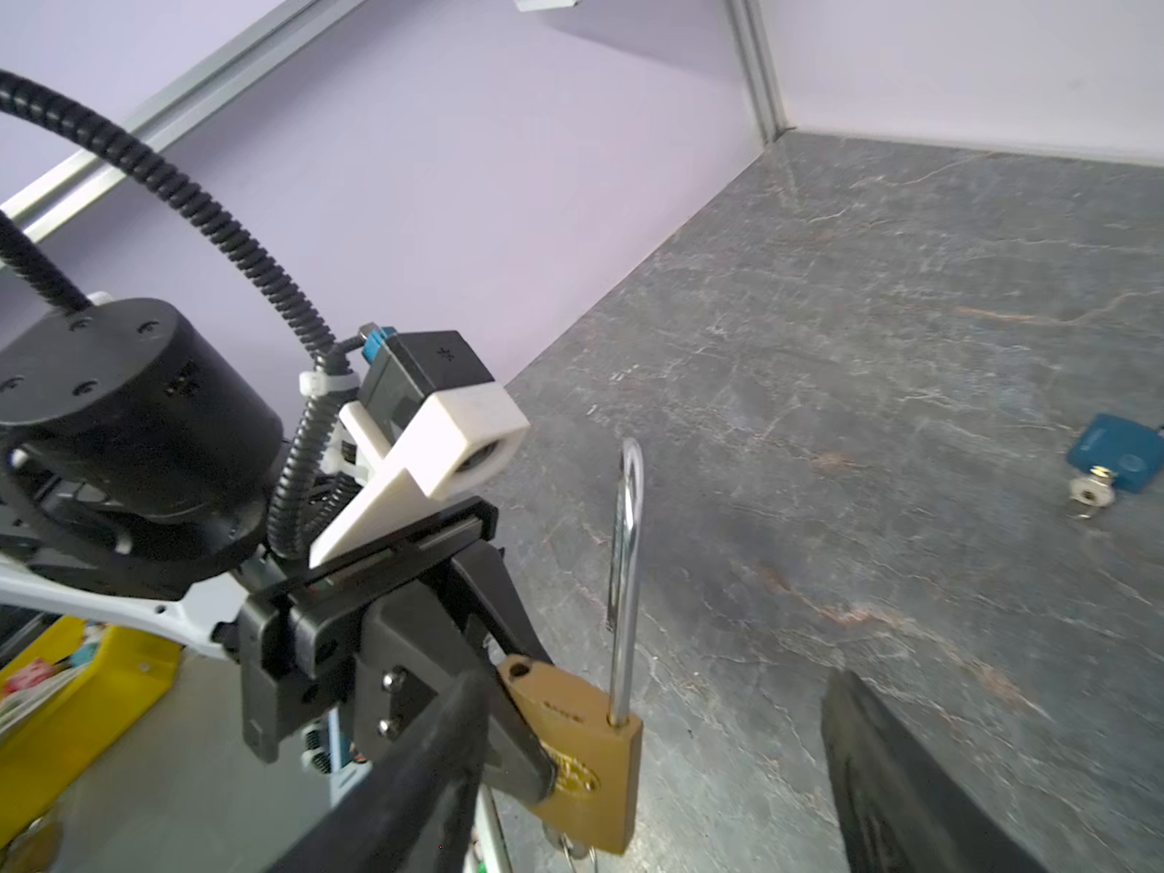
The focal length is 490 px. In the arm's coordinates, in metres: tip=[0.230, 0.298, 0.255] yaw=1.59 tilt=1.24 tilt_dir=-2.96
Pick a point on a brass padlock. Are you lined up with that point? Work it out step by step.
Brass padlock: at (586, 729)
Going straight down, the gripper lands at: (847, 822)
Error right in the picture: about -0.050 m
Error up in the picture: about 0.011 m
Picture right, in the arm's axes = (cos(yaw), sin(yaw)) = (cos(1.59), sin(1.59)) = (-0.019, 1.000)
Picture up, in the arm's axes = (-sin(yaw), cos(yaw)) = (-1.000, -0.019)
Move = error right * picture right + error up * picture up = -0.050 * (-0.019, 1.000) + 0.011 * (-1.000, -0.019) = (-0.010, -0.050) m
New position = tip + move = (0.230, 0.298) + (-0.010, -0.050) = (0.220, 0.248) m
Distance to move = sqrt((-0.010)^2 + (-0.050)^2) = 0.051 m
Lined up (within 0.02 m)? 0.051 >= 0.02, so no
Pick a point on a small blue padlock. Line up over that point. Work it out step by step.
Small blue padlock: at (1119, 449)
Going straight down, the gripper lands at: (847, 822)
Error right in the picture: about 0.201 m
Error up in the picture: about 0.154 m
Picture right, in the arm's axes = (cos(yaw), sin(yaw)) = (cos(1.59), sin(1.59)) = (-0.019, 1.000)
Picture up, in the arm's axes = (-sin(yaw), cos(yaw)) = (-1.000, -0.019)
Move = error right * picture right + error up * picture up = 0.201 * (-0.019, 1.000) + 0.154 * (-1.000, -0.019) = (-0.158, 0.198) m
New position = tip + move = (0.230, 0.298) + (-0.158, 0.198) = (0.072, 0.496) m
Distance to move = sqrt((-0.158)^2 + 0.198^2) = 0.253 m
Lined up already (within 0.02 m)? 0.253 >= 0.02, so no
